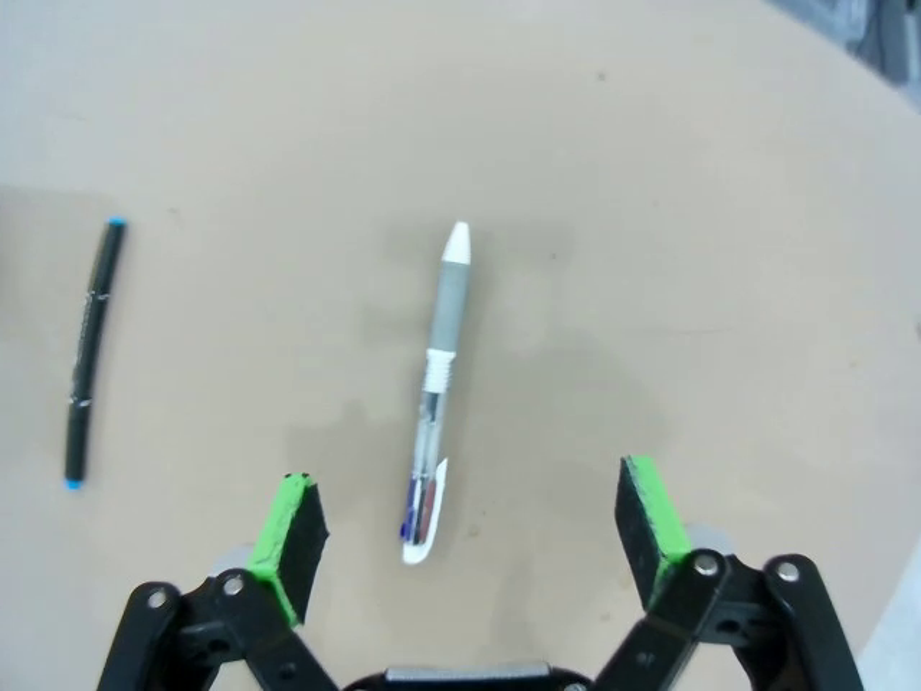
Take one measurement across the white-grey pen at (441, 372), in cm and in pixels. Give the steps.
Physical span ≈ 14.5 cm
Opposite edges: (415, 563), (463, 222)
Span in the image = sqrt((463 - 415)^2 + (563 - 222)^2) = 344 px
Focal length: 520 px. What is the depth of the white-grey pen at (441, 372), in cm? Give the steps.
Distance from the camera = focal length * physical span / span in the image = 520 * 14.5 / 344 = 21.9 cm
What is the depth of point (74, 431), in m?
0.202
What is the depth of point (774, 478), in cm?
22.8
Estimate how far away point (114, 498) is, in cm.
21.3
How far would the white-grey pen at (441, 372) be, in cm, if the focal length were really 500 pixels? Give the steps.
Distance from the camera = focal length * physical span / span in the image = 500 * 14.5 / 344 = 21.1 cm
